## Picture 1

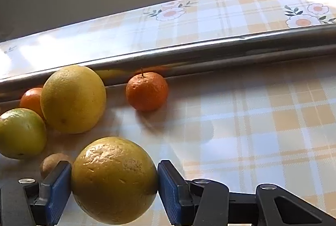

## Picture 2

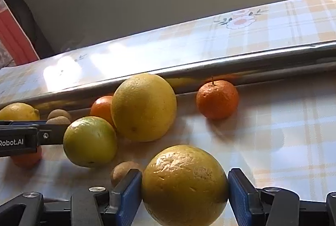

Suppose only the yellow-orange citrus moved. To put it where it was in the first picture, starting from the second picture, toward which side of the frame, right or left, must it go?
left
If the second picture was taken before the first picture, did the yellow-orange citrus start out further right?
yes
